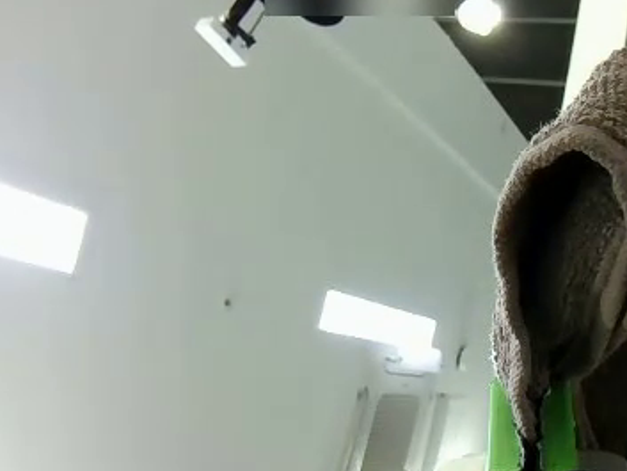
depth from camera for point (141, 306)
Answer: Roughly 1.91 meters.
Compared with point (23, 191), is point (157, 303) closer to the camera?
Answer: nope
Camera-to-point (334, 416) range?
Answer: It's 2.78 meters away.
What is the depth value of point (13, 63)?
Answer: Maybe 1.49 meters.
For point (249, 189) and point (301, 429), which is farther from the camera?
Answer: Point (301, 429) is further.
